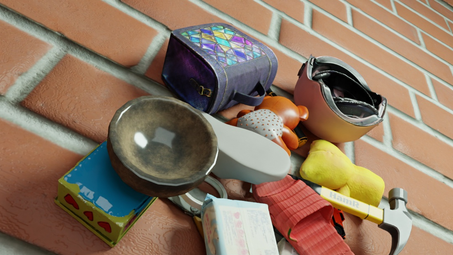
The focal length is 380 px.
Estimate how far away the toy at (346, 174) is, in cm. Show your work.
Opposite edges: (307, 156), (384, 191)
Physical size ~ 18.9 cm
Apparent size = sqrt((384 - 307)**2 + (191 - 156)**2) = 85 px
Distance = focal length * physical size / apparent size = 380 * 18.9 / 85 = 84.5 cm
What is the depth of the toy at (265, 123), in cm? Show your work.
Opposite edges: (237, 114), (299, 145)
Physical size ~ 15.1 cm
Apparent size = sqrt((299 - 237)**2 + (145 - 114)**2) = 69 px
Distance = focal length * physical size / apparent size = 380 * 15.1 / 69 = 83.2 cm
